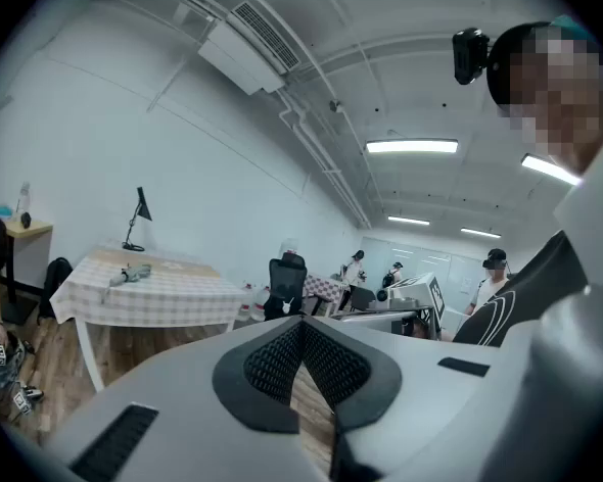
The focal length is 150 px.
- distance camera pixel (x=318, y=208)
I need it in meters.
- 3.48 meters
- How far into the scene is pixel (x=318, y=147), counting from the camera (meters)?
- 2.17 meters
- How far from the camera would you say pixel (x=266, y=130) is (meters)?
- 2.04 meters
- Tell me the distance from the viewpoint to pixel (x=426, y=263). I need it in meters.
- 4.02 meters
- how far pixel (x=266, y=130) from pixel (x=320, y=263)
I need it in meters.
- 3.14 meters
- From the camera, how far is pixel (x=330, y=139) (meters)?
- 2.57 meters
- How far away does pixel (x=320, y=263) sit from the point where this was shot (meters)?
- 3.91 meters
